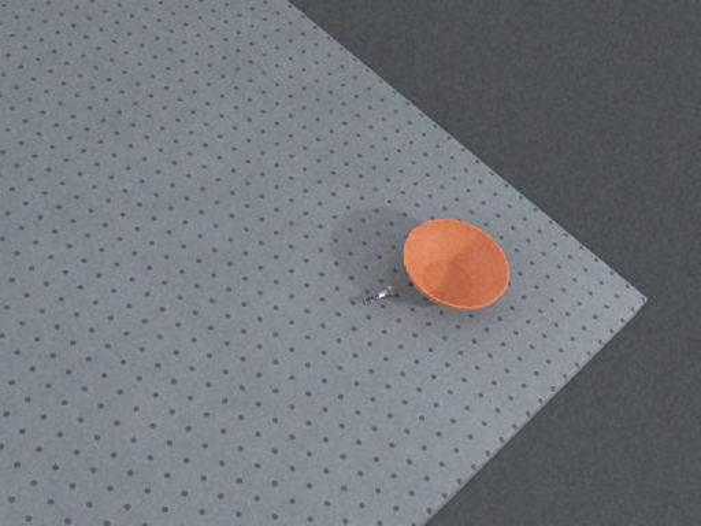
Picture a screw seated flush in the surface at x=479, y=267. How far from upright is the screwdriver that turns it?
41 degrees
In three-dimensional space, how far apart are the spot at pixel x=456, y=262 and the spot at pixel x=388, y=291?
8 cm
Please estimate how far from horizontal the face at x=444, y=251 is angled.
39 degrees
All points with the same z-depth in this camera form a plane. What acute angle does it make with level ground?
40 degrees
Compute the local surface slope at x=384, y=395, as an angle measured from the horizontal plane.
0 degrees
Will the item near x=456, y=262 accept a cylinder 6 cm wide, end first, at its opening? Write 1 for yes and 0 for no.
1
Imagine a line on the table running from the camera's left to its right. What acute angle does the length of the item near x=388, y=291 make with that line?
35 degrees
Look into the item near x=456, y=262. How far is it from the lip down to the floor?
3 cm
